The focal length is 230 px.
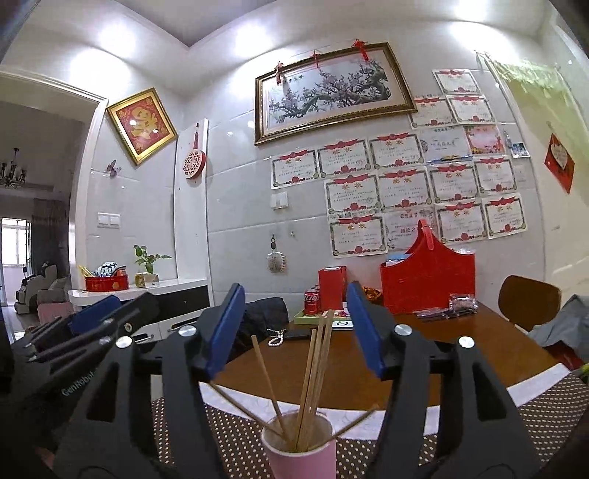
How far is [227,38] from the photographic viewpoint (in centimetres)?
118.5

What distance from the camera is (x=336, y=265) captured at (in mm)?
1096

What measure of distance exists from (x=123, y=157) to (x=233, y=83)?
3.218ft

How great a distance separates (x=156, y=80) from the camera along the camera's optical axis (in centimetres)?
133.1

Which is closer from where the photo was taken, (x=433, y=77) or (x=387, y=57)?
(x=433, y=77)

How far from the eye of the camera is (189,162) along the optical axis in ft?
4.71

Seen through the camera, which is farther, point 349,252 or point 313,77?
point 313,77

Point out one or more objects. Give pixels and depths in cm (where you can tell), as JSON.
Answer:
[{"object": "brown dotted mat", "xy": [236, 442]}, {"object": "cola can", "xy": [311, 300], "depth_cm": 95.1}, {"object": "round wooden table", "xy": [504, 355]}, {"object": "red box", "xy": [331, 287], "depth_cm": 95.8}, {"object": "red basket", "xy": [429, 282], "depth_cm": 74.6}, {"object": "pink cup", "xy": [300, 455]}]

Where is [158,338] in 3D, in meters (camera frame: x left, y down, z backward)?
(0.721, 0.585, -0.930)

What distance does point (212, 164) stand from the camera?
1.45 m

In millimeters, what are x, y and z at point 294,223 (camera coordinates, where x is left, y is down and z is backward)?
(5, -24, -1196)

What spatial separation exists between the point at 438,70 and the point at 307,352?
154.2 centimetres

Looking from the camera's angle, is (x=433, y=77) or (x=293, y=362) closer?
(x=293, y=362)

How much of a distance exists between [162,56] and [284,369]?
2075 millimetres

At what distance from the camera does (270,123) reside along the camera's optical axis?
128.1 centimetres

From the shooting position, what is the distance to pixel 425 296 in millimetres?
752

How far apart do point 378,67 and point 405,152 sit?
571 millimetres

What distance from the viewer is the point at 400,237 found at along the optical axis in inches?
38.68
